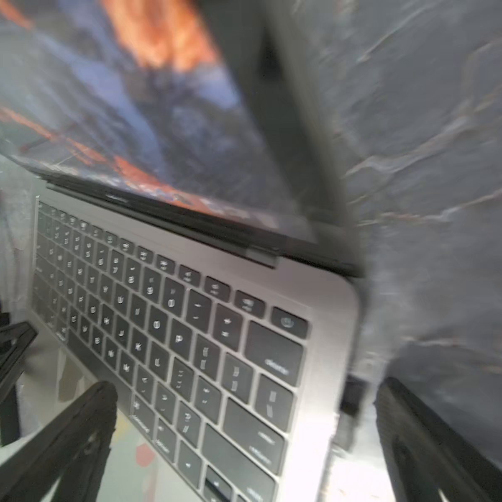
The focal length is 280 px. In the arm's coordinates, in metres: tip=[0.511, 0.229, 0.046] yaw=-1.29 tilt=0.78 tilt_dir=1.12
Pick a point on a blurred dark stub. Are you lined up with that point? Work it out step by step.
Blurred dark stub: pixel (354, 395)
Going straight down, the gripper lands at: (280, 379)
Gap right in the image ~ 0.028 m
Gap up in the image ~ 0.001 m
Image right, in the arm's axes = (cos(yaw), sin(yaw)) = (cos(-1.29), sin(-1.29)) = (0.277, -0.961)
Image up, in the arm's axes = (-sin(yaw), cos(yaw)) = (0.961, 0.277)
Move = gap right * image right + gap up * image up = 0.028 * (0.277, -0.961) + 0.001 * (0.961, 0.277) = (0.009, -0.027) m
Goal = tip + move = (0.511, 0.229) + (0.009, -0.027) = (0.520, 0.202) m
Distance to move = sqrt(0.009**2 + (-0.027)**2) = 0.028 m
Lined up (within 0.02 m)? 0.028 >= 0.02, so no
